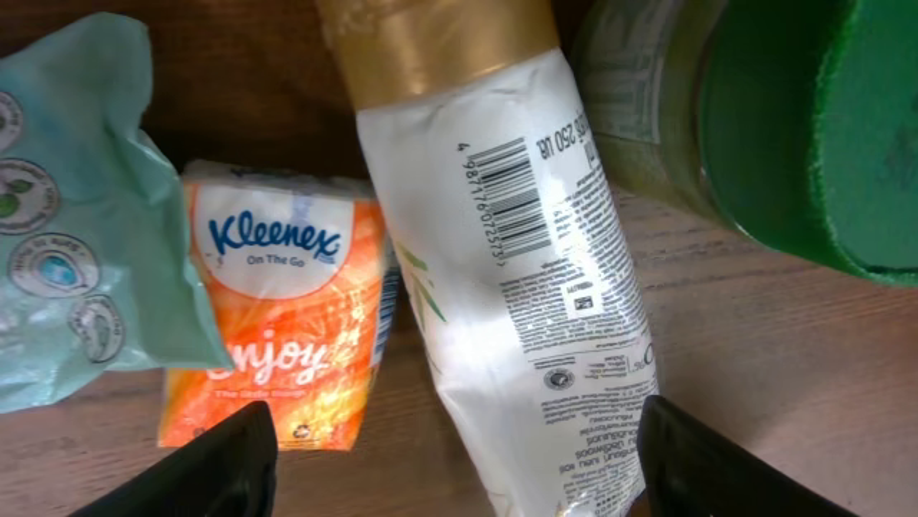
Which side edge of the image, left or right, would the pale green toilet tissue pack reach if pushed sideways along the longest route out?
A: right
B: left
A
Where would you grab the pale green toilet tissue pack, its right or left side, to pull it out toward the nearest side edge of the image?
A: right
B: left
B
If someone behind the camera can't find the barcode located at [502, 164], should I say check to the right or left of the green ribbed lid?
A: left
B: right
A
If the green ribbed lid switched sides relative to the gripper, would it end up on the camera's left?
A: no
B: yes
B
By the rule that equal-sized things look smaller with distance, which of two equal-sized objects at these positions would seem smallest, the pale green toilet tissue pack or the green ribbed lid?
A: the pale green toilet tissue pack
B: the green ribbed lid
A
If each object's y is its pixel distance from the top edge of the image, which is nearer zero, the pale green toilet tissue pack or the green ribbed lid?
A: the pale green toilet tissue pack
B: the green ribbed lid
B
